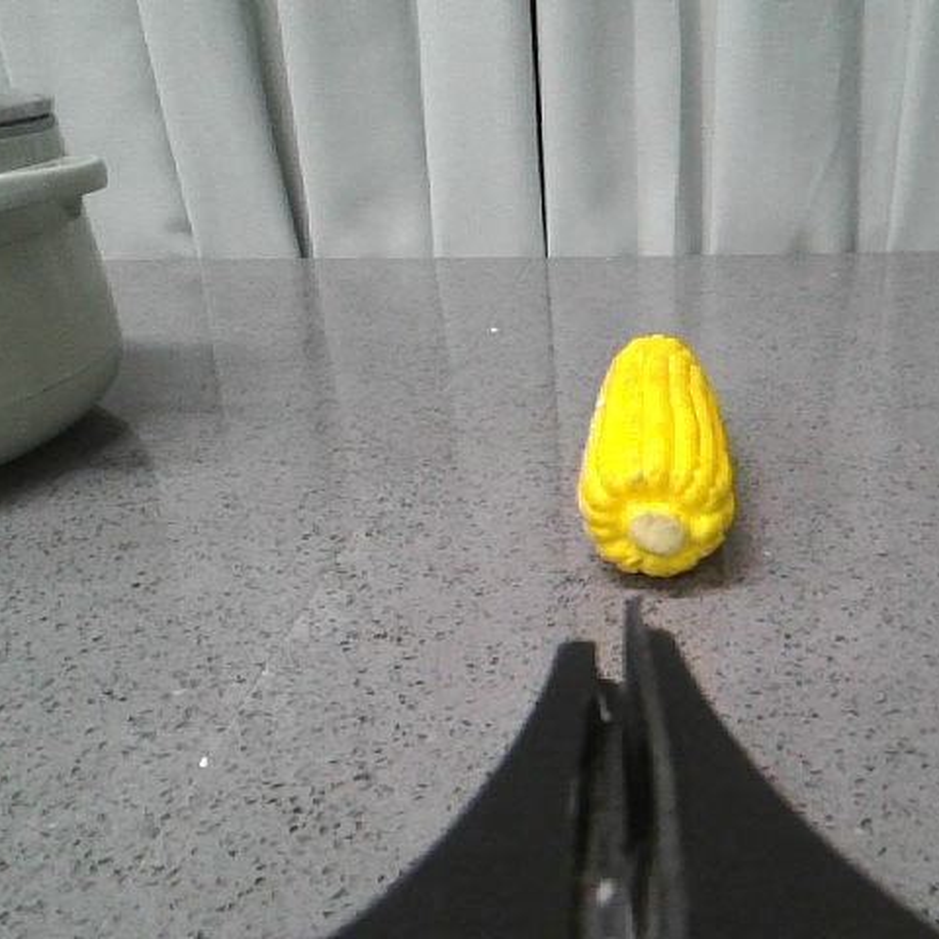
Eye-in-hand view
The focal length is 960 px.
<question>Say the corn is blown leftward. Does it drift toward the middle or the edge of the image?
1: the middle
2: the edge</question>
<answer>1</answer>
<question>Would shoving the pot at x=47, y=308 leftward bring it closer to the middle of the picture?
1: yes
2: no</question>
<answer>2</answer>
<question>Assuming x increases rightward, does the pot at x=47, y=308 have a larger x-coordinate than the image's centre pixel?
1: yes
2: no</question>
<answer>2</answer>
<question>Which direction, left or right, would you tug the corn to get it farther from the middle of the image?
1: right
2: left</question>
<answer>1</answer>
